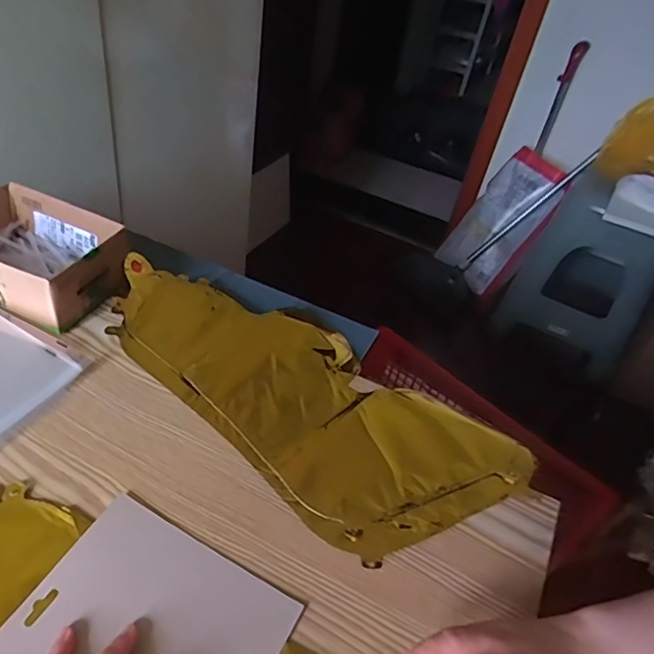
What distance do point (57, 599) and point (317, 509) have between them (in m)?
0.203

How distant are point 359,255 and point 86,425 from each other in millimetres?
1663

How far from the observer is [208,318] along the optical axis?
610mm

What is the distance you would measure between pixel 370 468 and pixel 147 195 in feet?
3.695

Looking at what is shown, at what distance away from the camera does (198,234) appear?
4.922ft

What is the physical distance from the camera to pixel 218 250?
1557 millimetres

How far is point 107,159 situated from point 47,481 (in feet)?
2.176

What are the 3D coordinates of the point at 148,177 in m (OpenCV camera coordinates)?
(-0.456, -0.380, 1.355)

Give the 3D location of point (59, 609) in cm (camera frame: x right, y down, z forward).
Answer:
(-18.3, 19.3, 34.9)

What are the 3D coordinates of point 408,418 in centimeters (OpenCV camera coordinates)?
(7.4, 8.8, 53.8)

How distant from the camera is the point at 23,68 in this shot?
754mm

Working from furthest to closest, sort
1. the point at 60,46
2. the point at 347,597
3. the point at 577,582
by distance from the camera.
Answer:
the point at 577,582, the point at 60,46, the point at 347,597

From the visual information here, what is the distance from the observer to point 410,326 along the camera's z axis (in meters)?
2.088

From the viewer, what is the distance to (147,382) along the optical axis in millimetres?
516

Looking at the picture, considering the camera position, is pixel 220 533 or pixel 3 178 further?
pixel 3 178

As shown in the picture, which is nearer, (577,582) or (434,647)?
(434,647)

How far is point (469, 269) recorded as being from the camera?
2.126m

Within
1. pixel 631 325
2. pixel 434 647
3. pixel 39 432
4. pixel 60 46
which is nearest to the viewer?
pixel 434 647

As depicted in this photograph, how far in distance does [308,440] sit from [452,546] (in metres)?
0.143

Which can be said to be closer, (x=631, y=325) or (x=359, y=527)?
(x=359, y=527)

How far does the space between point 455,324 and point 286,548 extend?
173.4 cm

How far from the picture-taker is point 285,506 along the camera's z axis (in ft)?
1.451

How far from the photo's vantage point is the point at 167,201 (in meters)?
1.426
